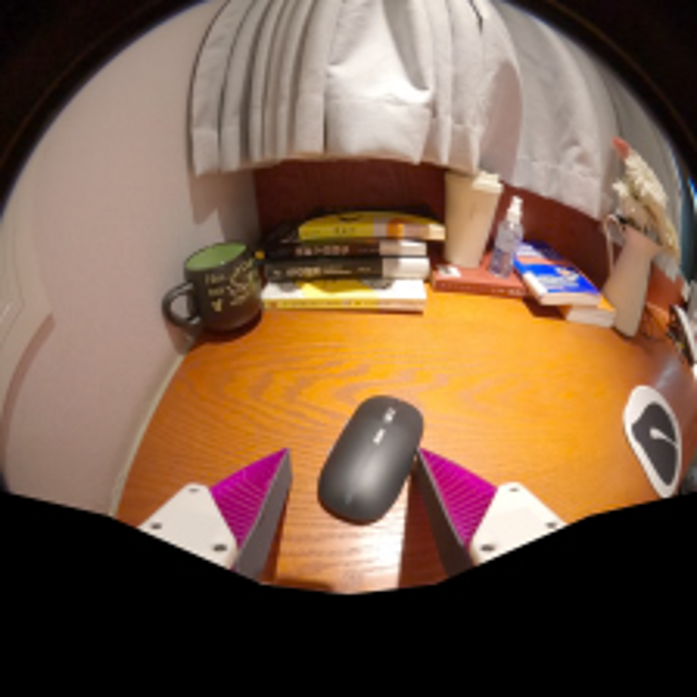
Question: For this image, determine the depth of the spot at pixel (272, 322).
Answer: 33.7 centimeters.

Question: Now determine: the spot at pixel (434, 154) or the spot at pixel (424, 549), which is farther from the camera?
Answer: The spot at pixel (434, 154).

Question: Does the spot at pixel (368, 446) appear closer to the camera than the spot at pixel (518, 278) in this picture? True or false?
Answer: True.

